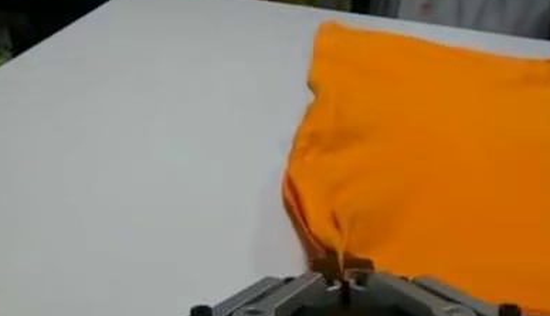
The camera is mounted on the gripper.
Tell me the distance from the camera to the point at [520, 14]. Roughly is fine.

Approx. 1967 mm

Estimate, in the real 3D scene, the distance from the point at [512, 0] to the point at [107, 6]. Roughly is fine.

Approx. 1913 mm

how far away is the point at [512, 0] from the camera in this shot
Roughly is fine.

Approx. 1944 mm

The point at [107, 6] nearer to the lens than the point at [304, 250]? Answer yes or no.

No

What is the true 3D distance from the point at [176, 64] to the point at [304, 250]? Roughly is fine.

Approx. 267 mm

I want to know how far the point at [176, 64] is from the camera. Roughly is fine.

Approx. 455 mm

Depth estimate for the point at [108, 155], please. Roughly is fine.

Approx. 319 mm

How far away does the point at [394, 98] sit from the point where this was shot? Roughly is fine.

Approx. 428 mm

